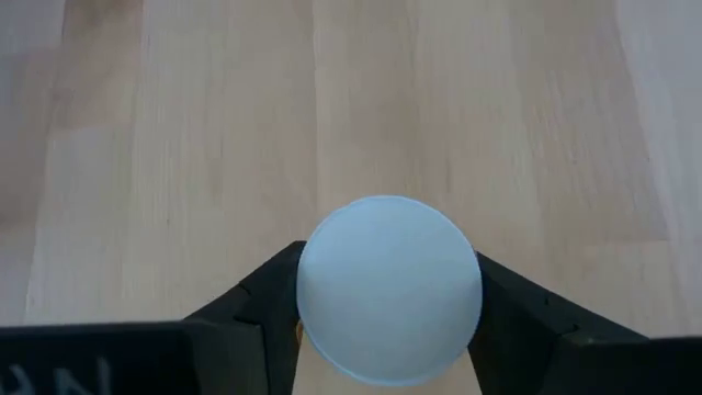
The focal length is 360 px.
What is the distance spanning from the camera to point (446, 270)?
0.277ft

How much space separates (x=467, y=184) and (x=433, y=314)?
8.4cm

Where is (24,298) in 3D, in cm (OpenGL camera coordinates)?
(-15.6, -4.7, -16.7)

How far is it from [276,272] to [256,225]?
0.275 ft

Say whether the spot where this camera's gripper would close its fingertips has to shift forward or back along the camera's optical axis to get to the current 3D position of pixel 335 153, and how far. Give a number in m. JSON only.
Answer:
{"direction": "forward", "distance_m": 0.054}

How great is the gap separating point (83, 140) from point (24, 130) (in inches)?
1.42

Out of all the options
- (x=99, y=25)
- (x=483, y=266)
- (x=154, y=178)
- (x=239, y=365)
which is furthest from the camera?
(x=99, y=25)

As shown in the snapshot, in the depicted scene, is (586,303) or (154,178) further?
(154,178)

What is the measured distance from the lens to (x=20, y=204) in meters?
0.18

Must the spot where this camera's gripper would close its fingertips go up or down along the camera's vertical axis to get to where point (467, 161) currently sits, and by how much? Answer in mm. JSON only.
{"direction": "up", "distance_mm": 36}

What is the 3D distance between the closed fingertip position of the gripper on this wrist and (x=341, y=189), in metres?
0.06

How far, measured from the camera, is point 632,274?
0.14 metres

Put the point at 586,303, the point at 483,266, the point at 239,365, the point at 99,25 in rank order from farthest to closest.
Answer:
1. the point at 99,25
2. the point at 586,303
3. the point at 483,266
4. the point at 239,365

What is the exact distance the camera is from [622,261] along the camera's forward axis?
141 millimetres

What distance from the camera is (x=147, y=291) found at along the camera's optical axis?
16.1 cm

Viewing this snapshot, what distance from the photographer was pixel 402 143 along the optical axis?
0.16m

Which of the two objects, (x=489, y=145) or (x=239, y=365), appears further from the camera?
(x=489, y=145)

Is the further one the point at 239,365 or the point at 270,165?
the point at 270,165

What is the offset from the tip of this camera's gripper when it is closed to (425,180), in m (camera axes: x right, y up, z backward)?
(0.021, 0.028, -0.047)

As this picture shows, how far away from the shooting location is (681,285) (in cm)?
13.7

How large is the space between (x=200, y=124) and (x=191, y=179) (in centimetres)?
2.8

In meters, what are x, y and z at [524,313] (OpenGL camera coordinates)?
(0.031, -0.020, -0.063)

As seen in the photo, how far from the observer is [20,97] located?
7.44 inches

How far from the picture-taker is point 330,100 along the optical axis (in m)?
0.17

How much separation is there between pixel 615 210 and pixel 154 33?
238mm

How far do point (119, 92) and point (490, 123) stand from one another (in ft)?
0.61

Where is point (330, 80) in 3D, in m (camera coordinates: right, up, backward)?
(-0.011, 0.058, -0.171)
